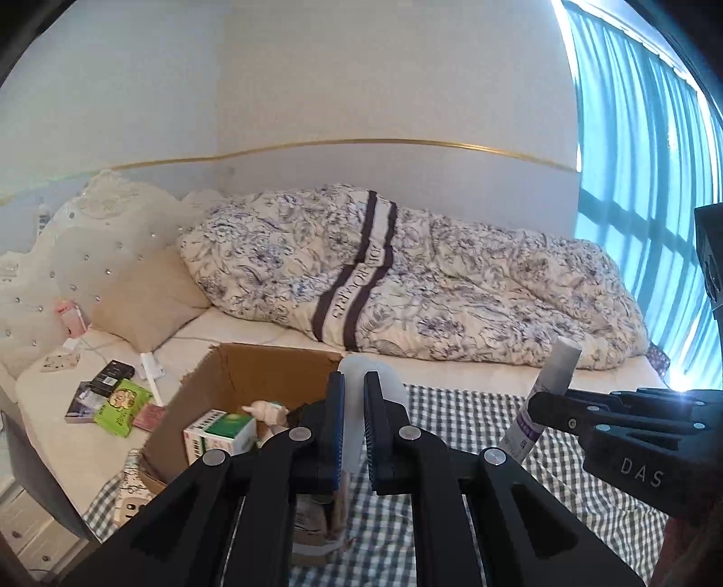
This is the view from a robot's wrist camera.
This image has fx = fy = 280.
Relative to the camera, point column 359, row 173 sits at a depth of 125.0 cm.
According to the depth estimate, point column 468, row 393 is 51.3 cm from the camera.
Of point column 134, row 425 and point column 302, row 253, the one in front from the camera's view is point column 134, row 425.
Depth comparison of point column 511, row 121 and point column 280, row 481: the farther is point column 511, row 121.
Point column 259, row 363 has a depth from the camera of 42.8 cm.
